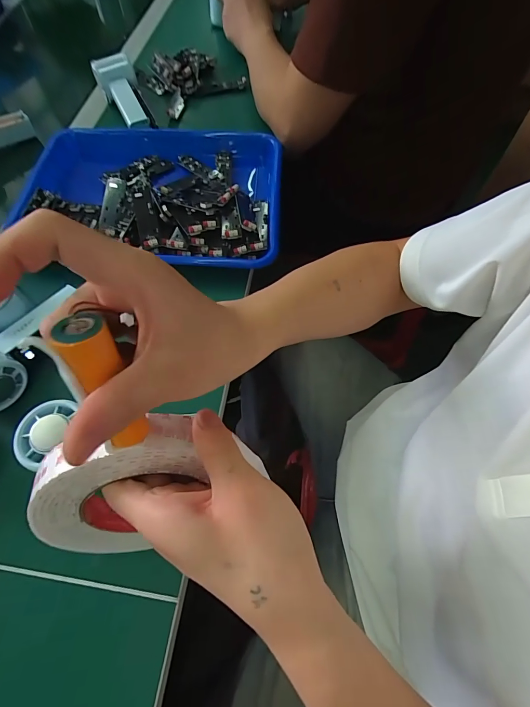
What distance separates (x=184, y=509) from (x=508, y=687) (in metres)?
0.243

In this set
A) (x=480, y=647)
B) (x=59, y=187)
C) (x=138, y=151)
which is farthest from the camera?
(x=138, y=151)

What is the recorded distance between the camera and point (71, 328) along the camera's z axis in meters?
0.142

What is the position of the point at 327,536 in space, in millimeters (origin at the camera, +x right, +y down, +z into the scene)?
(85, 249, 473)

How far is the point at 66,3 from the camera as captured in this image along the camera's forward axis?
37.12 inches

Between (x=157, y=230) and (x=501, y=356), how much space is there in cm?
37.1

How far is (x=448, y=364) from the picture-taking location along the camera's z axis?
1.402ft

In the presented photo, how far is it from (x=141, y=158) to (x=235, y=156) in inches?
5.51

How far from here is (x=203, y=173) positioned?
49.0 cm

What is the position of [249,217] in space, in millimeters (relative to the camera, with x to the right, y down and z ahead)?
(-20, -175, 448)

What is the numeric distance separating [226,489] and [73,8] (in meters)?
1.359

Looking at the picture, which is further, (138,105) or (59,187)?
(138,105)

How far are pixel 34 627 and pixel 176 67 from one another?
76.9 centimetres

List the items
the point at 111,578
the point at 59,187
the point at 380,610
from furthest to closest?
the point at 59,187, the point at 380,610, the point at 111,578

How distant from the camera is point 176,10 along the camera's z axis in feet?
2.215

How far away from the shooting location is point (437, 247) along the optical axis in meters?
0.313

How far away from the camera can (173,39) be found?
72.6 cm

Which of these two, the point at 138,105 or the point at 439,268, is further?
the point at 138,105

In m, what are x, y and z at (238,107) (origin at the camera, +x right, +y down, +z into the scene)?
(-0.046, -0.425, 0.603)

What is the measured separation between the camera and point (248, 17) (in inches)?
23.01

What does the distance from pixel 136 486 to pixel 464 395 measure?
0.920 ft

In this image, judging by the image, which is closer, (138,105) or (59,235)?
(59,235)

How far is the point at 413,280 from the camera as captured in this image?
33.3 cm
